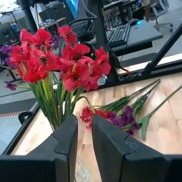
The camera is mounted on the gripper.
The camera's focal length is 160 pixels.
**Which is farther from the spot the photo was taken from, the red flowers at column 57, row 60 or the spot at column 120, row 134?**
My answer is the red flowers at column 57, row 60.

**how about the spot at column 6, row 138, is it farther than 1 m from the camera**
yes

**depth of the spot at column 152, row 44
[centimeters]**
The camera is 98.5 cm from the spot at column 152, row 44.

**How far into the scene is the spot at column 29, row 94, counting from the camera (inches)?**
130.7 in from the camera.

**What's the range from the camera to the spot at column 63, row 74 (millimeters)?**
Looks like 194 mm.

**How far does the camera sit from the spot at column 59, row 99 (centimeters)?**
Approximately 24.1 cm.

